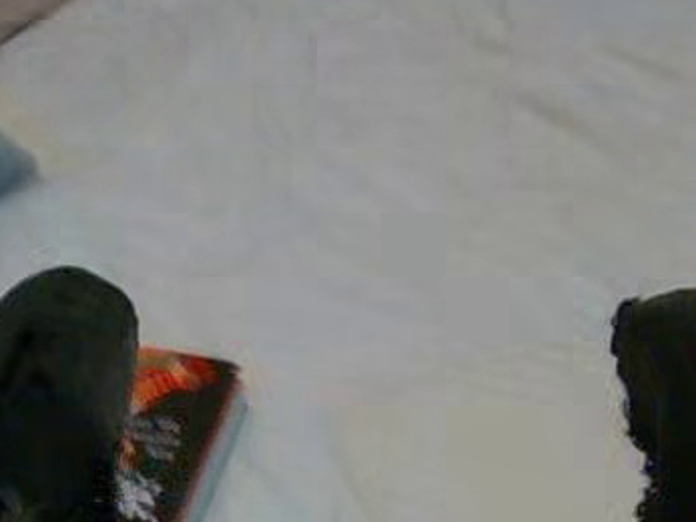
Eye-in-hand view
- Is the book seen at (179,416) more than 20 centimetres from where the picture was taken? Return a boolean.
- true
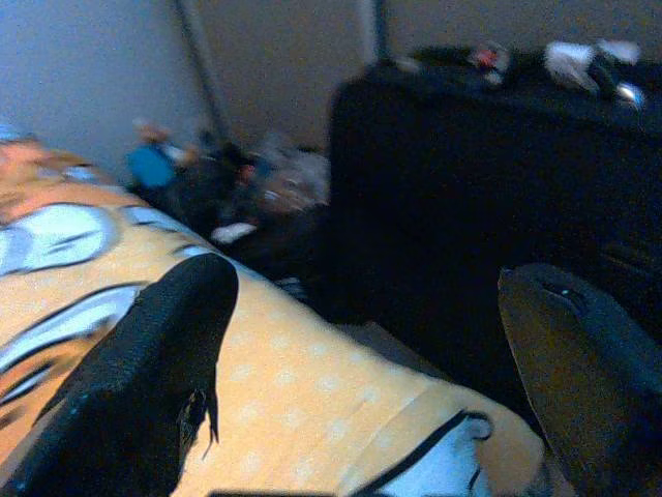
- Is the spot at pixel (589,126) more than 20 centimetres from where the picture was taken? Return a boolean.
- true
